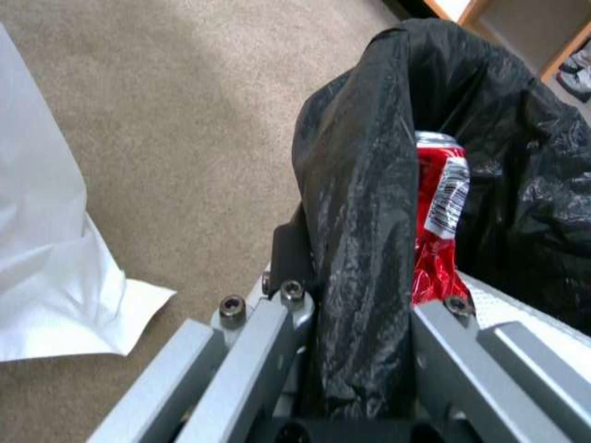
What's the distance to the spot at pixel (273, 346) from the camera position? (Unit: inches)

2.8 in, roughly.

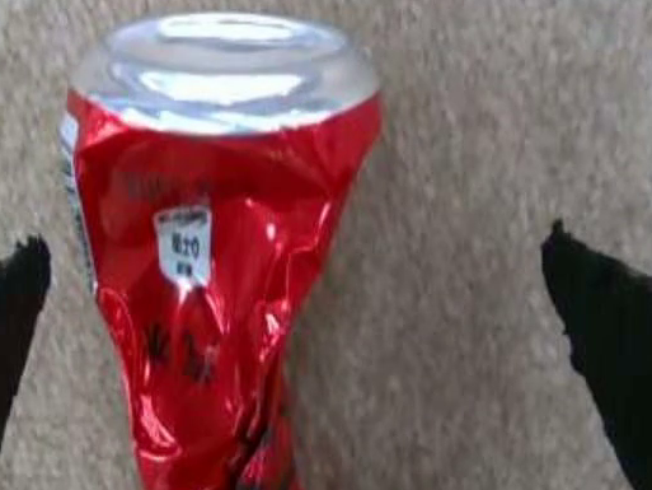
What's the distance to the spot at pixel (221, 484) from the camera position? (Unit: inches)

4.4 in, roughly.

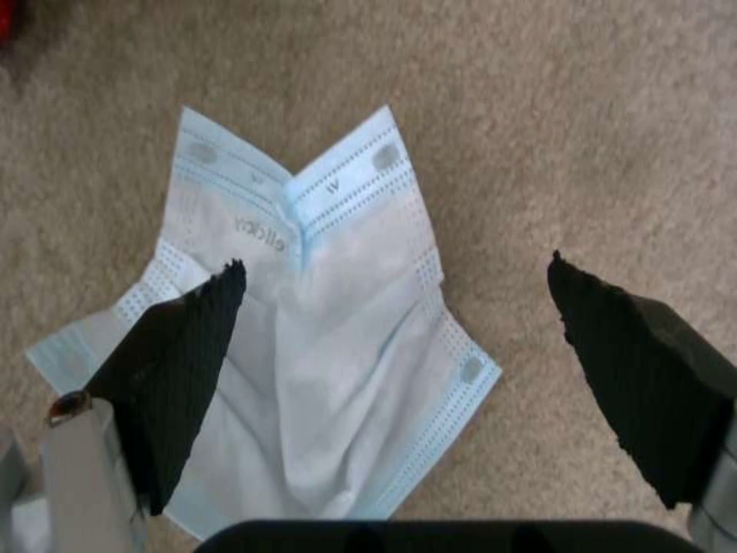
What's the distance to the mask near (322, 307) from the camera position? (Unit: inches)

5.5 in, roughly.

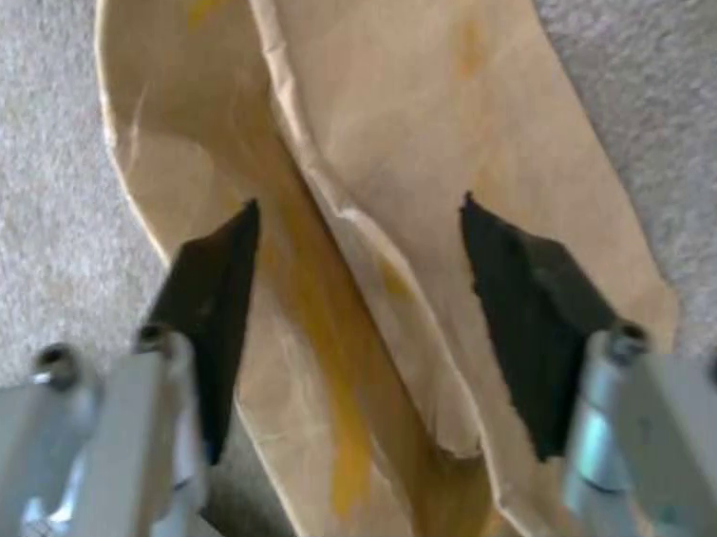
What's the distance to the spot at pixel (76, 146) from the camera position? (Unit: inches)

9.1 in, roughly.

